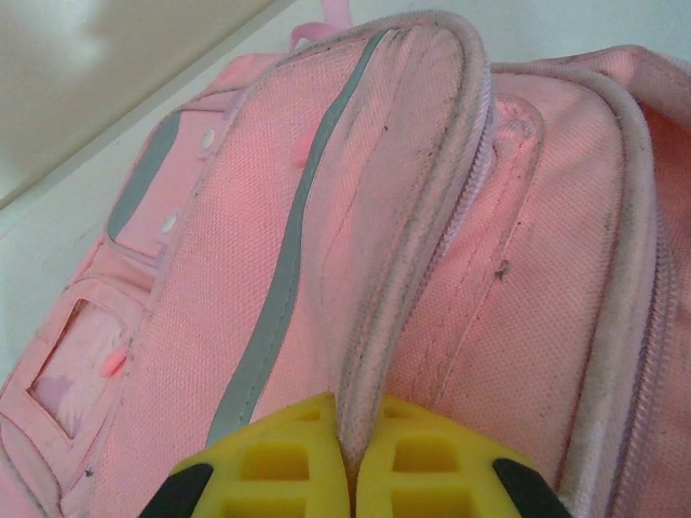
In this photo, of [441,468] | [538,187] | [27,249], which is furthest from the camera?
[27,249]

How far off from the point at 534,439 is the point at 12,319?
1.433 feet

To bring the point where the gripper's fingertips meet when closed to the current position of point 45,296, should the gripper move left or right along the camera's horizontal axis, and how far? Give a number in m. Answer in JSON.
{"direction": "left", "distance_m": 0.266}

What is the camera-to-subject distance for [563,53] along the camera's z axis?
36.5cm

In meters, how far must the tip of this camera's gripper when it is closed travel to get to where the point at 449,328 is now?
0.029

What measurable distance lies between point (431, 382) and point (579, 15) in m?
0.419

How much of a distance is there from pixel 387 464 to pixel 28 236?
0.456 meters

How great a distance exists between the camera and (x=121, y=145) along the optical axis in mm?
417

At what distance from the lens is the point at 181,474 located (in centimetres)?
6.1

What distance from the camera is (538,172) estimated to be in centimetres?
10.0

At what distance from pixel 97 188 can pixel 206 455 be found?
0.413 metres

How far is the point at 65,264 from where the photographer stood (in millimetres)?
378

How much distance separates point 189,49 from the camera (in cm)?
44.2

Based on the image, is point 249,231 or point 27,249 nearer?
point 249,231

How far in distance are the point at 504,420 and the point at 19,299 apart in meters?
0.433

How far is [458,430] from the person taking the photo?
73mm

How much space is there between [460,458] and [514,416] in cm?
2.6

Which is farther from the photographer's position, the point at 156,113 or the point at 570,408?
the point at 156,113

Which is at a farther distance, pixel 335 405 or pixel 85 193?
pixel 85 193

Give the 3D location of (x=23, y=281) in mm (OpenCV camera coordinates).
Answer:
(-292, 21, 380)

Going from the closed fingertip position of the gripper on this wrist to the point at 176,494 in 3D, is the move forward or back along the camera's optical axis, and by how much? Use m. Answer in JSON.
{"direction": "back", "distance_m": 0.037}

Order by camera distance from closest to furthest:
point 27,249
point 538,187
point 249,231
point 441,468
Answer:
point 441,468, point 538,187, point 249,231, point 27,249

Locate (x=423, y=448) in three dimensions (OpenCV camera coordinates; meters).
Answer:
(0.013, 0.032, 0.072)

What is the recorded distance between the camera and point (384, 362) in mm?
74

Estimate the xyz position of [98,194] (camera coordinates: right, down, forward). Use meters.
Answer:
(-0.235, -0.061, 0.401)

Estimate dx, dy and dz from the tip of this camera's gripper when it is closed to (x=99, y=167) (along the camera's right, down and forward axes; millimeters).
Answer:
(-243, -124, 319)

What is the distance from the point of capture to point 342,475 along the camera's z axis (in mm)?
61
